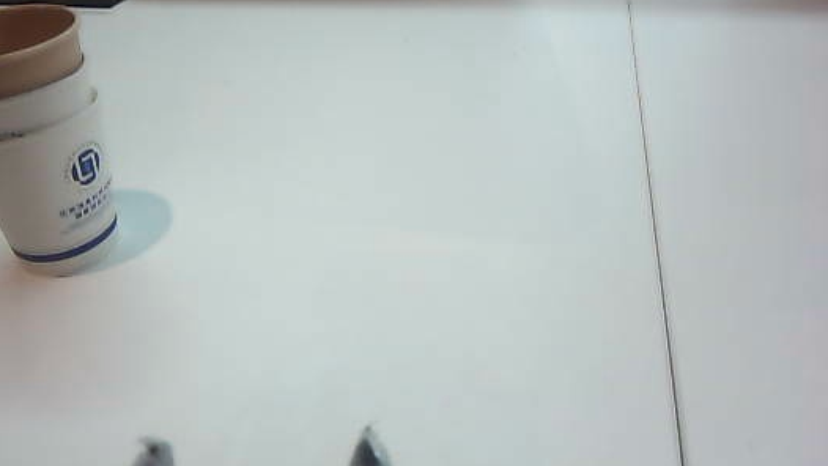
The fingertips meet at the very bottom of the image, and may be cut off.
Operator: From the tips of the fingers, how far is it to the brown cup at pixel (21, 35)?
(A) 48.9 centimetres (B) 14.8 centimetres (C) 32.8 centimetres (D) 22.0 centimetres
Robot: C
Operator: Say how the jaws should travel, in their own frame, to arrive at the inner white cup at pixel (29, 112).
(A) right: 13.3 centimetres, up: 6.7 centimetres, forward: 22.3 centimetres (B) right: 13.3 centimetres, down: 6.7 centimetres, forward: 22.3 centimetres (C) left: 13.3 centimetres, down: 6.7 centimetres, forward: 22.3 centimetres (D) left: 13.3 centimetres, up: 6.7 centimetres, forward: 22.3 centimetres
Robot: C
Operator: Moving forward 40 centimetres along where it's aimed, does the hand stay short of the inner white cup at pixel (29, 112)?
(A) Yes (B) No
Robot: B
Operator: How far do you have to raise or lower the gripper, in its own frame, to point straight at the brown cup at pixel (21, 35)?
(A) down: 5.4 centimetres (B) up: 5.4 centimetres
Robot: A
